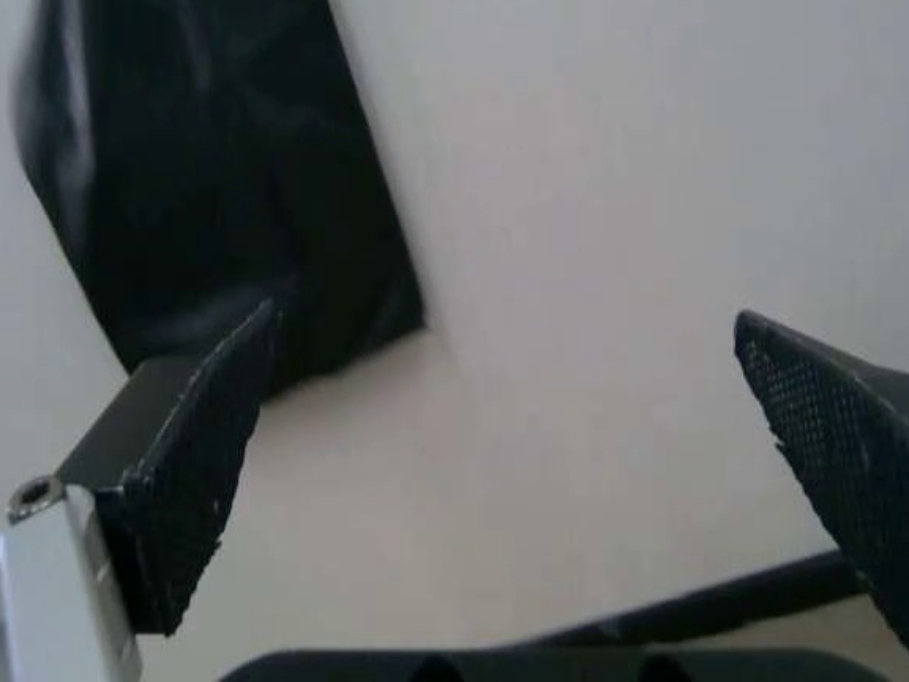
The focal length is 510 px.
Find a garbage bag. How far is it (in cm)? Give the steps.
Location: (201, 160)
Edges: (39, 198), (355, 94)
Apparent size = sqrt((355 - 39)**2 + (198 - 94)**2) = 333 px
True size ~ 30.0 cm
Depth = focal length * true size / apparent size = 510 * 30.0 / 333 = 45.9 cm
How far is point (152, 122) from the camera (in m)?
0.439
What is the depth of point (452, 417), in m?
0.550
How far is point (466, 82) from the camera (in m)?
0.449
